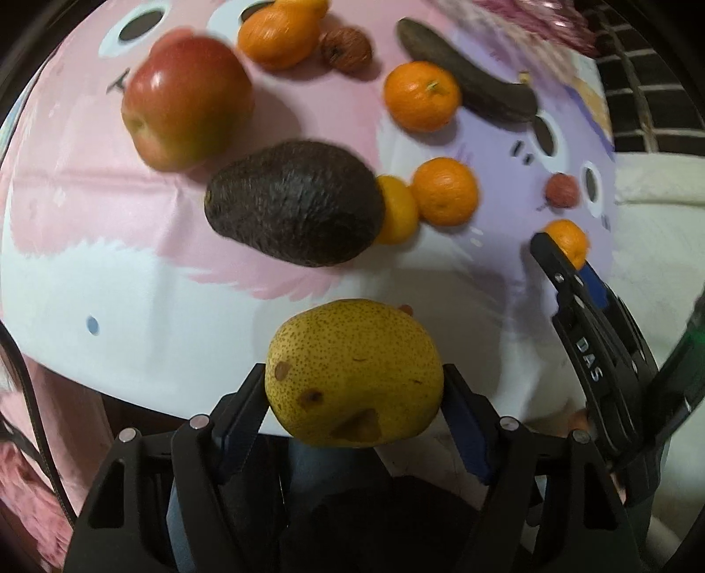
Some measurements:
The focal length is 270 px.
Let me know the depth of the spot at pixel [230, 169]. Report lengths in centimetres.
9.7 cm from the camera.

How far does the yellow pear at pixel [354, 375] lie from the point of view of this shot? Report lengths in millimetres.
The depth is 86 mm.

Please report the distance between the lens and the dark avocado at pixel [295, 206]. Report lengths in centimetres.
8.9 cm, roughly.

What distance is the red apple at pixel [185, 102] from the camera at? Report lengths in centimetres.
It's about 6.5 cm away.

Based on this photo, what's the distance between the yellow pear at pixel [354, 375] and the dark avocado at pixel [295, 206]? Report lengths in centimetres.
About 6.0 cm, straight-line.

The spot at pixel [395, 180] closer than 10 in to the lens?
yes

